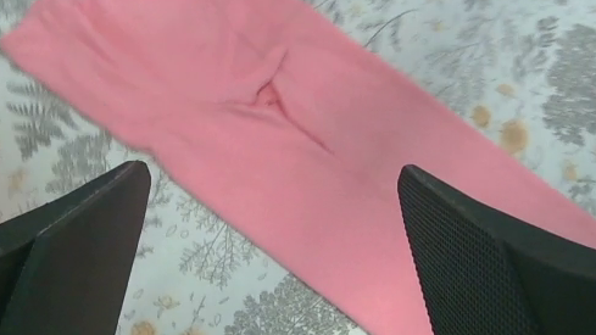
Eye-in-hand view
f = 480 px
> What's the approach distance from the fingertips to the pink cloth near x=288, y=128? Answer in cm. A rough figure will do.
19 centimetres
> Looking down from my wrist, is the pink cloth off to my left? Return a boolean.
false
